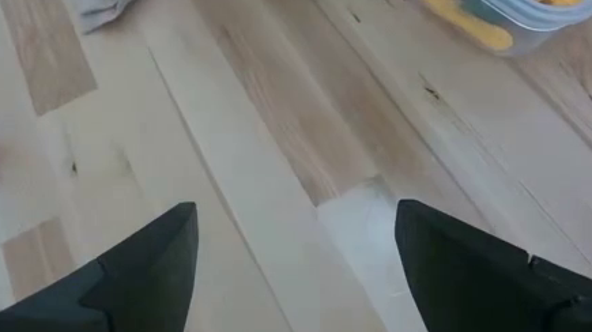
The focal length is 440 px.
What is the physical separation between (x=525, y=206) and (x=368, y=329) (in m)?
0.113

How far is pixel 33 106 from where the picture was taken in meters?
0.290

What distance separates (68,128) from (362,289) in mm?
212

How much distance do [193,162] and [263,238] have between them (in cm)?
6.5

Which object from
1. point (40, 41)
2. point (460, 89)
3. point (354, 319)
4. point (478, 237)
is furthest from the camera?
point (40, 41)

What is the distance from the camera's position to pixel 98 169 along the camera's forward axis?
272 mm

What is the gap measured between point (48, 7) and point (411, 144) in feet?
0.946

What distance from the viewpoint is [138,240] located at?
0.081m

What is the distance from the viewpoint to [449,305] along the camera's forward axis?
0.086 metres

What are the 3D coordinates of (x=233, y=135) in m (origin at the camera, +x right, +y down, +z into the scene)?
(-0.040, -0.020, 0.279)

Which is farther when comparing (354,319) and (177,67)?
(177,67)

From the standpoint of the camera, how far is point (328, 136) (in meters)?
0.278

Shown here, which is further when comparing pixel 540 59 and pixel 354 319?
pixel 540 59

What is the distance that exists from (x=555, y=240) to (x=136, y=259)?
24.6 cm

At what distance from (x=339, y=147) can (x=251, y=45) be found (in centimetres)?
9.7

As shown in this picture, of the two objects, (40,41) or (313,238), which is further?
(40,41)

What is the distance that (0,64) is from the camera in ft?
0.995

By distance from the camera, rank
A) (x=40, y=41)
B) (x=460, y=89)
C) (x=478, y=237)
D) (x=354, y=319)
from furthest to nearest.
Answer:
(x=40, y=41) > (x=460, y=89) > (x=354, y=319) > (x=478, y=237)

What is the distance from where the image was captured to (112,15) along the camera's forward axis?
0.998 feet

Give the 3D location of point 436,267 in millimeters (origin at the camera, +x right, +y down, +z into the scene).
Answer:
(27, 20, 90)

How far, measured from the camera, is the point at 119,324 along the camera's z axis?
0.196 feet

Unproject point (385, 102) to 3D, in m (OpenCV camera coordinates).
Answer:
(0.056, -0.040, 0.285)

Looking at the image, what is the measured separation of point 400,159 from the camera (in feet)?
0.889
